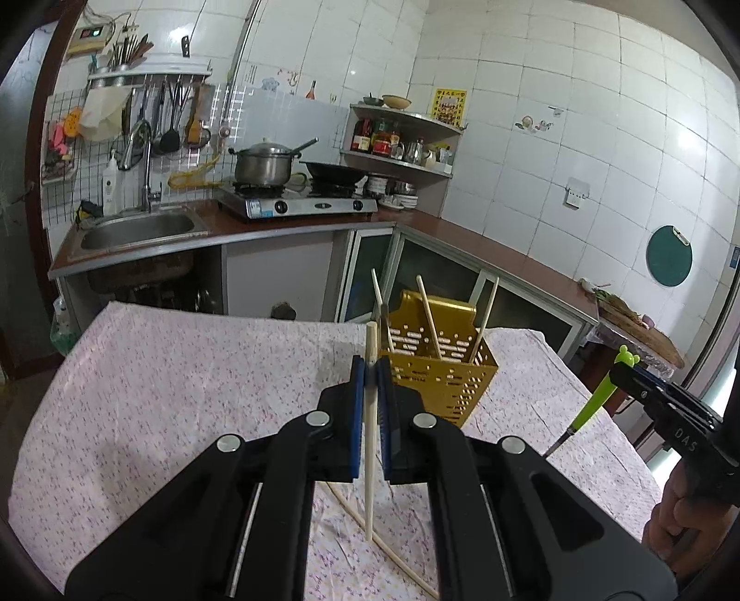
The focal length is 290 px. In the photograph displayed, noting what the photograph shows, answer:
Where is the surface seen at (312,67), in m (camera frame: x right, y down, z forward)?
(-0.321, -1.296, 1.211)

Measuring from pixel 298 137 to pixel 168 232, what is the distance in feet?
3.242

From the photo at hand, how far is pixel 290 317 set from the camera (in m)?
1.325

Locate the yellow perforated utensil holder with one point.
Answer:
(439, 375)

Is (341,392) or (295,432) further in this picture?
(341,392)

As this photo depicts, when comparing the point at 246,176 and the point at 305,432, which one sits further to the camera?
the point at 246,176

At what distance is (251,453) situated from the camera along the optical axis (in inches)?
2.58

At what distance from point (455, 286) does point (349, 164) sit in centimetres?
107.9

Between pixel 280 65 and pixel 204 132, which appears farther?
pixel 280 65

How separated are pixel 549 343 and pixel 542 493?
126.8 centimetres

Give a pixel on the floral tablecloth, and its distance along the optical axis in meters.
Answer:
[176, 383], 0.320 meters

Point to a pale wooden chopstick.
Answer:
[370, 444]

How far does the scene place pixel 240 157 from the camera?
3.169 ft

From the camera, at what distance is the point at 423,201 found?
6.457 feet

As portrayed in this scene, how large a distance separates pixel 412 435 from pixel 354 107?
1.923 m

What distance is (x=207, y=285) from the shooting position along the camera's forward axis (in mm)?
1025

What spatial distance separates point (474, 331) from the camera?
0.383m

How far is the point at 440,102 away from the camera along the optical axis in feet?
5.420

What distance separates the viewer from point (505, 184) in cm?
154.5

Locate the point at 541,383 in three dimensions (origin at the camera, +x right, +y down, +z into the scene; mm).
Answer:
(366, 187, 507)
